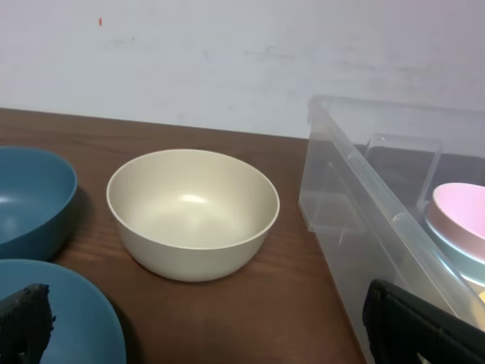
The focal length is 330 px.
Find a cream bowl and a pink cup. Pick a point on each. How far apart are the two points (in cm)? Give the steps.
Cream bowl: at (193, 201), depth ≈ 40.0 cm
Pink cup: at (474, 215), depth ≈ 24.4 cm
Difference across the image ≈ 21.5 cm
Depth difference = 40.0 − 24.4 = 15.6 cm
Distance = √(difference across the image² + depth difference²) = √(21.5² + 15.6²) = 26.6 cm
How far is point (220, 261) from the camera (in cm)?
27.3
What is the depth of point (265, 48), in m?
0.54
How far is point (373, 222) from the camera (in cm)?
22.6
